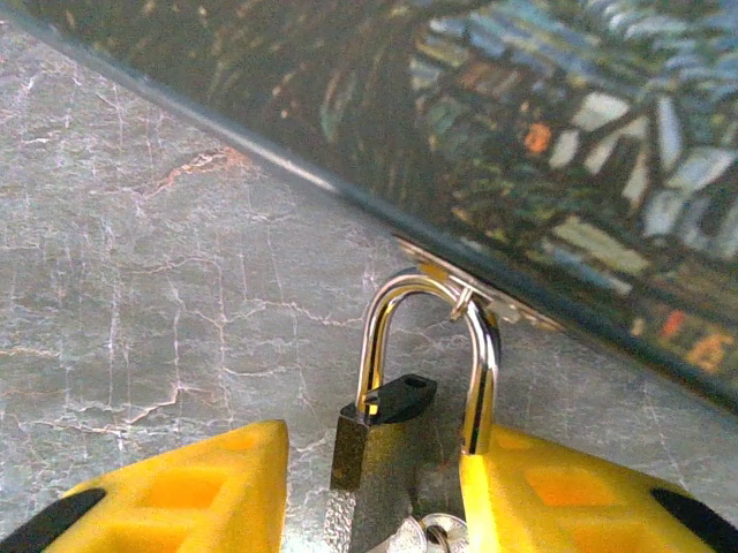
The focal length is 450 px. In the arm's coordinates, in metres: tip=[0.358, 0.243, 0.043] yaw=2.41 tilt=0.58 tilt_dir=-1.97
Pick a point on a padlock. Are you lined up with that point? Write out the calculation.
Padlock: at (381, 449)
Going straight down, the gripper lands at: (375, 442)
Gap right in the picture ≈ 0.003 m
Gap up in the picture ≈ 0.001 m
Picture right, in the arm's axes = (cos(yaw), sin(yaw)) = (cos(2.41), sin(2.41)) = (-0.744, 0.668)
Picture up, in the arm's axes = (-sin(yaw), cos(yaw)) = (-0.668, -0.744)
Move = gap right × picture right + gap up × picture up = 0.003 × (-0.744, 0.668) + 0.001 × (-0.668, -0.744) = (-0.003, 0.001) m
New position = tip + move = (0.358, 0.243) + (-0.003, 0.001) = (0.355, 0.244) m
Length of the move = √((-0.003)² + 0.001²) = 0.003 m
Lined up (within 0.02 m)? 0.003 < 0.02, so yes
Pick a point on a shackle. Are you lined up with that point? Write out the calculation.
Shackle: at (480, 319)
Going straight down, the gripper lands at: (375, 442)
Gap right in the picture ≈ 0.021 m
Gap up in the picture ≈ 0.026 m
Picture right, in the arm's axes = (cos(yaw), sin(yaw)) = (cos(2.41), sin(2.41)) = (-0.744, 0.668)
Picture up, in the arm's axes = (-sin(yaw), cos(yaw)) = (-0.668, -0.744)
Move = gap right × picture right + gap up × picture up = 0.021 × (-0.744, 0.668) + 0.026 × (-0.668, -0.744) = (-0.033, -0.005) m
New position = tip + move = (0.358, 0.243) + (-0.033, -0.005) = (0.325, 0.238) m
Length of the move = √((-0.033)² + (-0.005)²) = 0.033 m
Lined up (within 0.02 m)? 0.033 ≥ 0.02, so no
